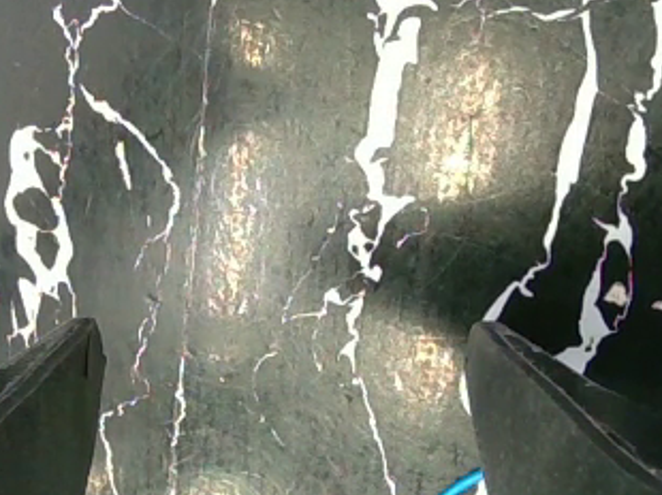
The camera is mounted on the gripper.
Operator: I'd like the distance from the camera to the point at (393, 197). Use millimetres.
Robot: Roughly 158 mm from the viewpoint.
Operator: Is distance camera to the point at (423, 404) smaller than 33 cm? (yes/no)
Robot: yes
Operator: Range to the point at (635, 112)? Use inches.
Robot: Roughly 5 in.
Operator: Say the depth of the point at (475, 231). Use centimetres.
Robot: 15 cm, roughly.
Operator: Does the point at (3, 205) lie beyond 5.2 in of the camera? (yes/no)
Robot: yes
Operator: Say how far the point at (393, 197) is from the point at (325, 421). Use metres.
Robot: Roughly 0.05 m in a straight line.
